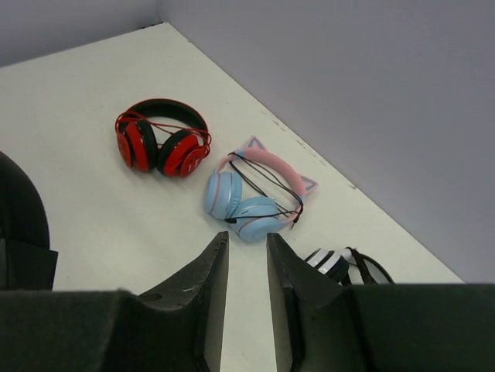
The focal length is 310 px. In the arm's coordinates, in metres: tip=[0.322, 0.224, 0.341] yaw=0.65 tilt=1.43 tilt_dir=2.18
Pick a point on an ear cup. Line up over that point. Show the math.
Ear cup: pixel (224, 186)
Where the gripper would land: (184, 337)
Gap right in the picture: about 0.036 m
Gap up in the picture: about 0.214 m
Picture right, in the arm's axes = (cos(yaw), sin(yaw)) = (cos(0.65), sin(0.65)) = (0.796, 0.605)
Picture up, in the arm's axes = (-sin(yaw), cos(yaw)) = (-0.605, 0.796)
Move = gap right * picture right + gap up * picture up = 0.036 * (0.796, 0.605) + 0.214 * (-0.605, 0.796) = (-0.101, 0.192) m
New position = tip + move = (0.322, 0.224) + (-0.101, 0.192) = (0.221, 0.416) m
Length of the move = sqrt((-0.101)^2 + 0.192^2) = 0.217 m
Lined up before moving (within 0.02 m)? 0.217 >= 0.02, so no
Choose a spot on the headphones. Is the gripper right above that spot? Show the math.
Headphones: pixel (181, 154)
Where the gripper would land: (184, 337)
Gap right in the picture: about -0.040 m
Gap up in the picture: about 0.266 m
Picture right, in the arm's axes = (cos(yaw), sin(yaw)) = (cos(0.65), sin(0.65)) = (0.796, 0.605)
Picture up, in the arm's axes = (-sin(yaw), cos(yaw)) = (-0.605, 0.796)
Move = gap right * picture right + gap up * picture up = -0.040 * (0.796, 0.605) + 0.266 * (-0.605, 0.796) = (-0.193, 0.188) m
New position = tip + move = (0.322, 0.224) + (-0.193, 0.188) = (0.129, 0.412) m
Length of the move = sqrt((-0.193)^2 + 0.188^2) = 0.269 m
Lined up (within 0.02 m)? 0.269 >= 0.02, so no
